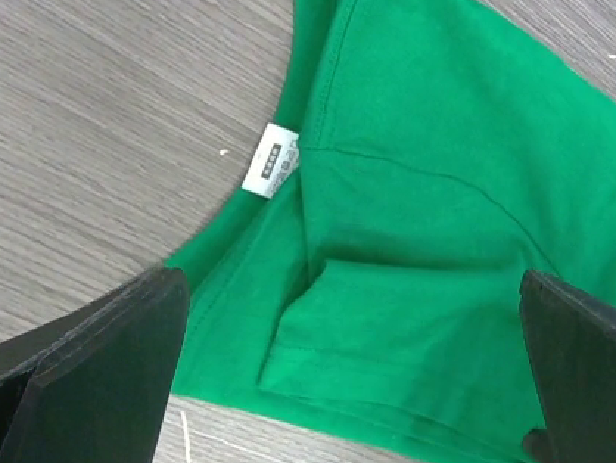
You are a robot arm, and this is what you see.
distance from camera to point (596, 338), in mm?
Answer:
99 millimeters
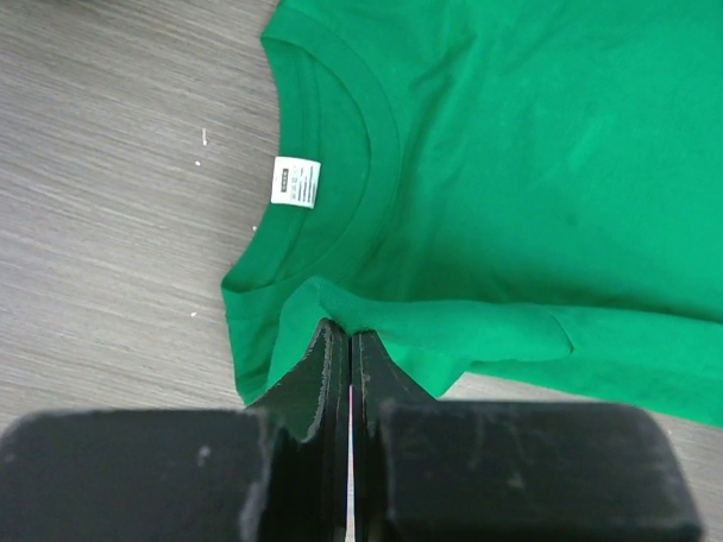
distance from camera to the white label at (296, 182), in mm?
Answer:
303 millimeters
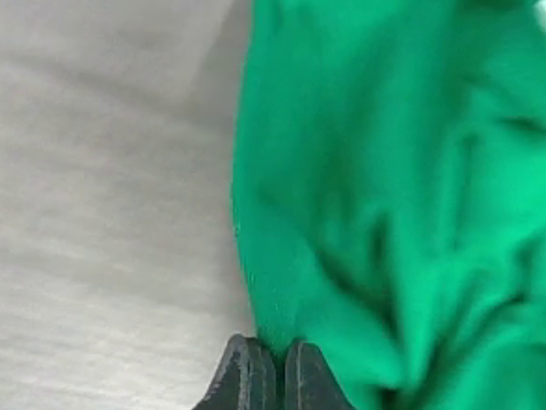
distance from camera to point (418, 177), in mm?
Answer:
258 millimeters
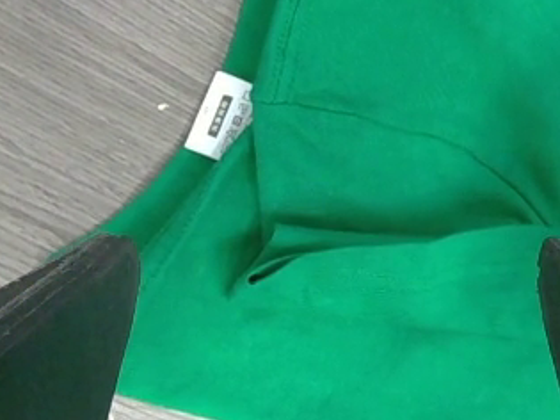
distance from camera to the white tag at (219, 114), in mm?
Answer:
255 millimeters
